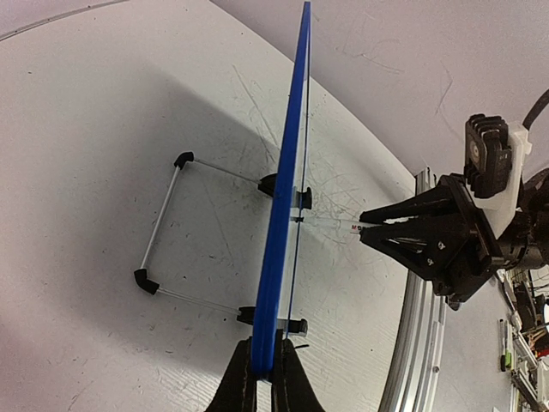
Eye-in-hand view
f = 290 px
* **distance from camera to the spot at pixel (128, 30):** 38.2 cm
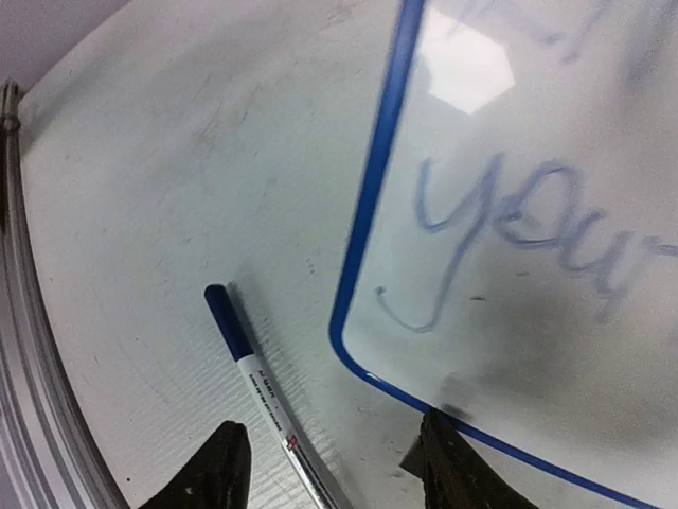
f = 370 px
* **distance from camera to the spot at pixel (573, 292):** 7.9 cm
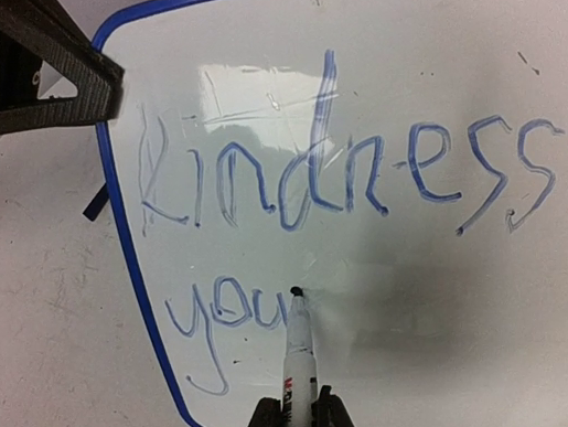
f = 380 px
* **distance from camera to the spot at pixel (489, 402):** 14.2 cm
